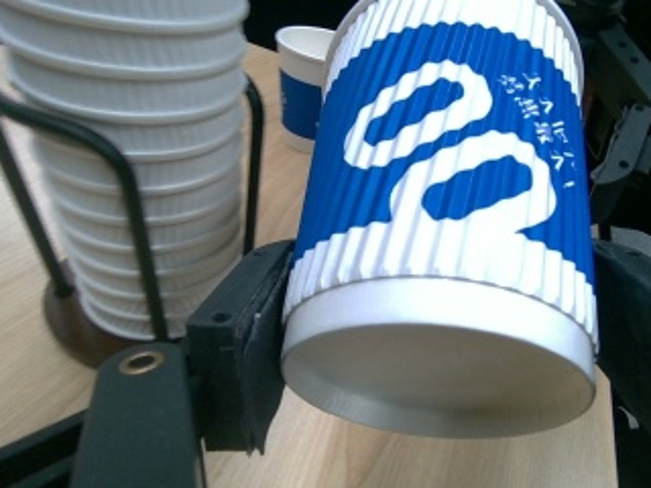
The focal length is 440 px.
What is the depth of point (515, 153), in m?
0.070
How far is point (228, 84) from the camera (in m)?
0.165
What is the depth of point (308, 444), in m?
0.209
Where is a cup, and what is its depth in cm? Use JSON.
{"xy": [438, 348], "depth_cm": 6.4}
